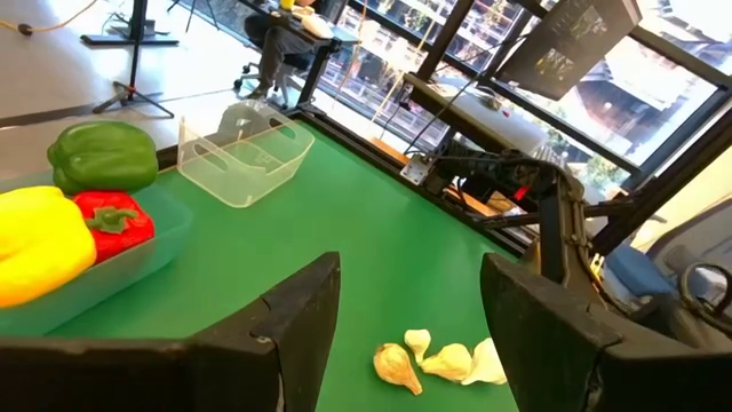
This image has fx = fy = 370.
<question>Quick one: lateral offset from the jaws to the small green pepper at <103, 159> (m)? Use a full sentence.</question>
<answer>Measured left/right from the fingertips, the small green pepper at <103, 159> sits 0.260 m to the left.</answer>
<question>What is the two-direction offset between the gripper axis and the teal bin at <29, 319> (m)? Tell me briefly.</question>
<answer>You'd move 0.274 m to the left and 0.121 m down.</answer>
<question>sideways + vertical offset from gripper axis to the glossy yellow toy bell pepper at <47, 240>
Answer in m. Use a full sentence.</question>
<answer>Move the gripper 0.226 m to the left and 0.048 m down.</answer>
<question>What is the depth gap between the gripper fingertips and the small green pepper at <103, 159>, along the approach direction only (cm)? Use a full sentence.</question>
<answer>The gripper's remaining advance to be level with the small green pepper at <103, 159> is 24.1 cm.</answer>
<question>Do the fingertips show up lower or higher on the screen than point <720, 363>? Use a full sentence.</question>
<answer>The fingertips are higher in the picture.</answer>
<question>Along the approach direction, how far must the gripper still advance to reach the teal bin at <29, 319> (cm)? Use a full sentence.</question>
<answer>Moving straight along its axis, the tool tip reaches the level of the teal bin at <29, 319> after 14.0 cm.</answer>
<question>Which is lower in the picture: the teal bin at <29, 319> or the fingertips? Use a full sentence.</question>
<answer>In the picture, the teal bin at <29, 319> appears lower than the fingertips.</answer>
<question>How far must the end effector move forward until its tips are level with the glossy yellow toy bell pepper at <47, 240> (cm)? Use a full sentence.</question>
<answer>Measured along the approach axis, the fingertips are short of the glossy yellow toy bell pepper at <47, 240> by 12.6 cm.</answer>
